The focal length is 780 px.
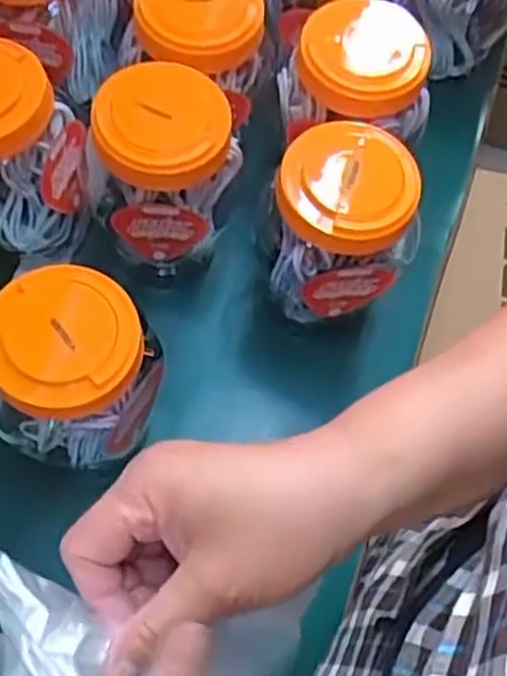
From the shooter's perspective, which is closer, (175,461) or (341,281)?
(175,461)

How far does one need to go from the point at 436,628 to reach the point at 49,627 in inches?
6.64

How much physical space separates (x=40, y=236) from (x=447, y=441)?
1.414 ft

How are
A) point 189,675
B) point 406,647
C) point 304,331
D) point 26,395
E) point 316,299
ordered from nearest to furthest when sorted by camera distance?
point 189,675
point 406,647
point 26,395
point 316,299
point 304,331

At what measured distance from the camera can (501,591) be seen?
0.229 meters

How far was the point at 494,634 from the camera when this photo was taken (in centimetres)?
21.8

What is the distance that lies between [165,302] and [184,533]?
1.317 ft

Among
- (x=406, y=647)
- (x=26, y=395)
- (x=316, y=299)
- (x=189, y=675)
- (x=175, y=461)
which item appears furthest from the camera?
(x=316, y=299)

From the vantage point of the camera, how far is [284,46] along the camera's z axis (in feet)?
2.281

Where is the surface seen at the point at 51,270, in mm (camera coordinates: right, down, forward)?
(-124, -41, 480)

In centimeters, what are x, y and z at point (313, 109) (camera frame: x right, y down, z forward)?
(4.4, -16.9, 59.7)

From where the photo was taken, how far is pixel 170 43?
576mm

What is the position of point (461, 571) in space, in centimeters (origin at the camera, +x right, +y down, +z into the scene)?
(9.5, 10.7, 35.3)

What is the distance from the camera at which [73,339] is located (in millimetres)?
461

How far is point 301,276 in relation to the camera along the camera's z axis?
56.6 centimetres

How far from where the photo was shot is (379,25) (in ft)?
1.941

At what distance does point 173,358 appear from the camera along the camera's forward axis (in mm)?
634

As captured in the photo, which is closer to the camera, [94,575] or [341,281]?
[94,575]

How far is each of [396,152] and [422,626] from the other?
32.2 centimetres

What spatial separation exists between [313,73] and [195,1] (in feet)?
0.325

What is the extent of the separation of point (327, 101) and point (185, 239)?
14.3 centimetres

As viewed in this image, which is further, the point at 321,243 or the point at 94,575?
the point at 321,243

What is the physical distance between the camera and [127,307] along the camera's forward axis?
478mm
